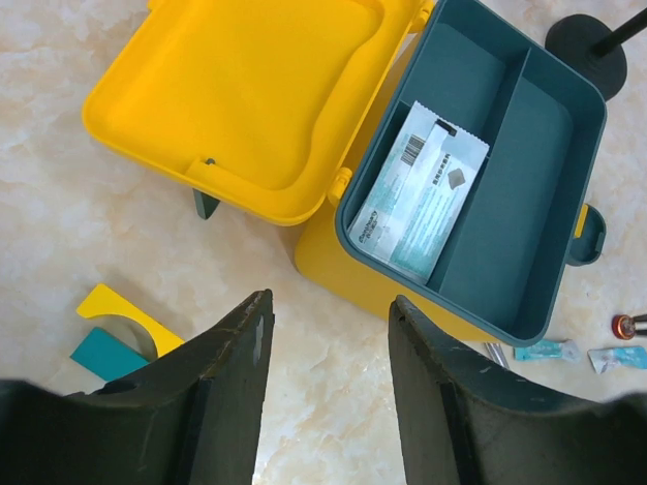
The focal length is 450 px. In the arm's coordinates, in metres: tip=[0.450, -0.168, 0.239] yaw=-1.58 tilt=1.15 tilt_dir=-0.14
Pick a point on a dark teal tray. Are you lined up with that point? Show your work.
Dark teal tray: at (501, 154)
Where the gripper would land if lowered straight down: (248, 340)
Gap right in the image ≈ 0.167 m
Gap up in the image ≈ 0.131 m
Image right, in the arm's axes = (cos(yaw), sin(yaw)) = (cos(-1.58), sin(-1.58)) = (-0.009, -1.000)
Image up, in the arm's axes = (-sin(yaw), cos(yaw)) = (1.000, -0.009)
Move = gap right * image right + gap up * image up = 0.167 * (-0.009, -1.000) + 0.131 * (1.000, -0.009) = (0.129, -0.168) m
Target = tip + move = (0.450, -0.168) + (0.129, -0.168) = (0.579, -0.336) m
Distance to move = sqrt(0.129^2 + (-0.168)^2) = 0.212 m
Lined up (within 0.02 m)? 0.212 >= 0.02, so no
